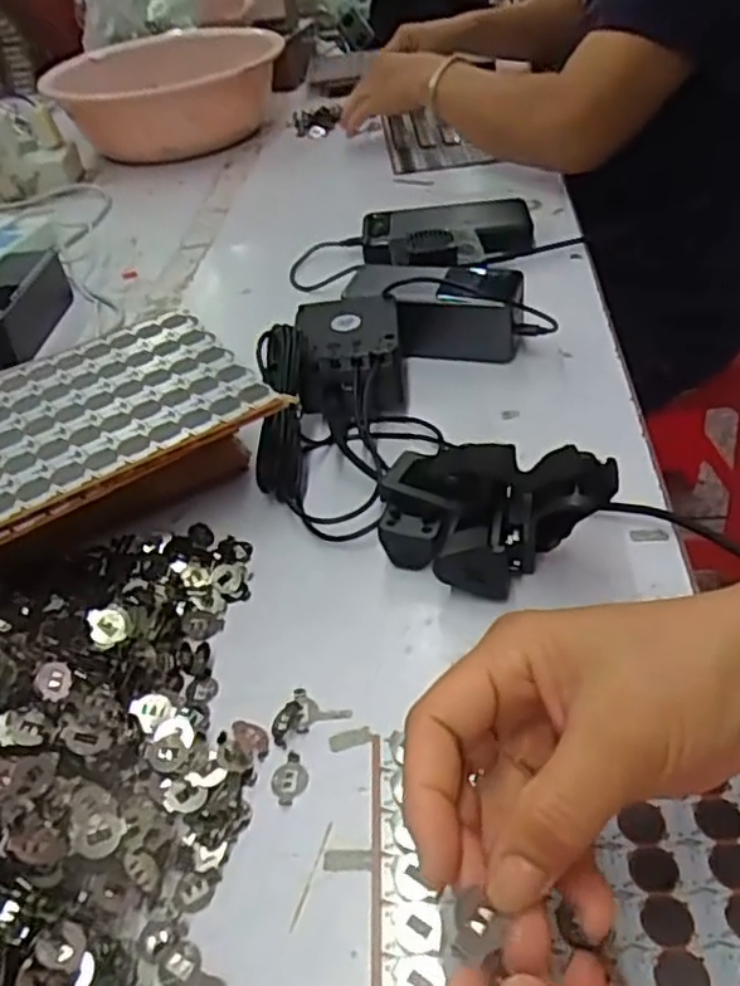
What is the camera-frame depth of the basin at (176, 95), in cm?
113.0
